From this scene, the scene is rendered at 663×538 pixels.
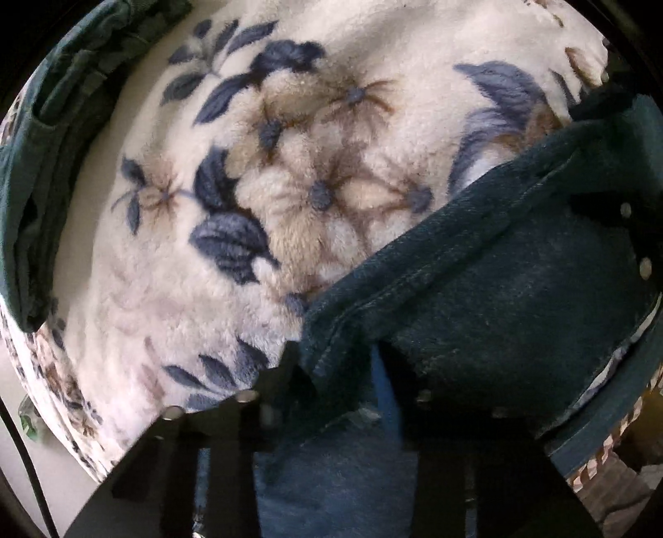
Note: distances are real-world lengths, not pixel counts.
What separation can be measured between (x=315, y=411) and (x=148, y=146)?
0.767 feet

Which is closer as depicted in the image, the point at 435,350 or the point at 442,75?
the point at 442,75

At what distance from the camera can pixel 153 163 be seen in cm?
14.0

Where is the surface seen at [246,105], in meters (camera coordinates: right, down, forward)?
(-0.055, -0.110, 0.125)

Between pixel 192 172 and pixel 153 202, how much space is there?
4.3cm

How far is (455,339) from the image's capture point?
15.0 cm

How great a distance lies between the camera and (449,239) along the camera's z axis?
0.14 m

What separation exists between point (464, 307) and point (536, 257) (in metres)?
0.06

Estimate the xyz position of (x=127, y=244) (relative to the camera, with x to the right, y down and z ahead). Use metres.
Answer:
(-0.169, -0.029, 0.155)

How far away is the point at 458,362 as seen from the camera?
0.490 ft

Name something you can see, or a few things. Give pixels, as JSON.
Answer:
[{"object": "folded blue-green denim garment", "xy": [42, 166]}, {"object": "brown checked sheet", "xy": [601, 455]}]

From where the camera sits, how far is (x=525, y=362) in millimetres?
135

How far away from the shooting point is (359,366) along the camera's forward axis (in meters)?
0.16

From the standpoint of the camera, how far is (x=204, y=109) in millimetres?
127

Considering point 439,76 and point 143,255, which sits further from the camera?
point 143,255

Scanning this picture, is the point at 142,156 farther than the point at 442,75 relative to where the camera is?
Yes

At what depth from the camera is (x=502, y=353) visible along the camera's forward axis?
0.14m
